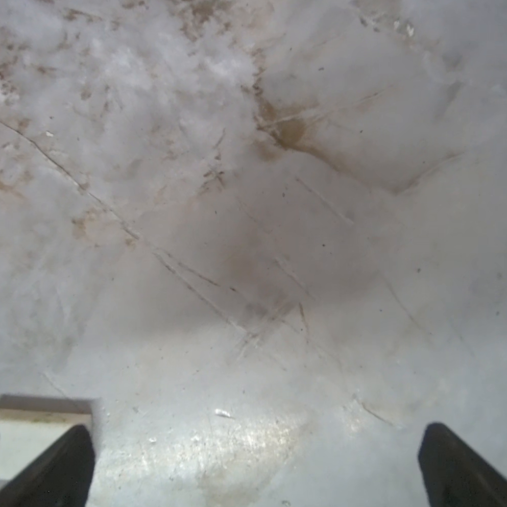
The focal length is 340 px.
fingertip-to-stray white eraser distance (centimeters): 11.4
